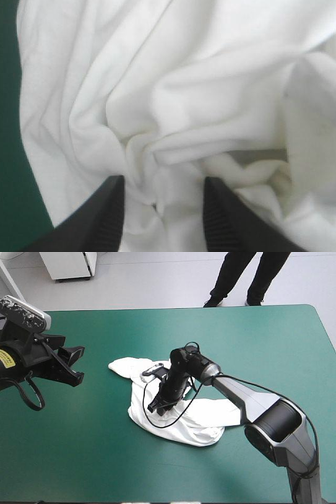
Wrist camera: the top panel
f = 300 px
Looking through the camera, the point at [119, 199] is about 0.11m away.
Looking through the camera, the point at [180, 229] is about 0.12m away.
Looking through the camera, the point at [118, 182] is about 0.11m away.
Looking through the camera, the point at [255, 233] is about 0.08m away.
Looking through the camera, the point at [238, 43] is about 0.10m away.
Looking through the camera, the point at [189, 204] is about 0.12m away.
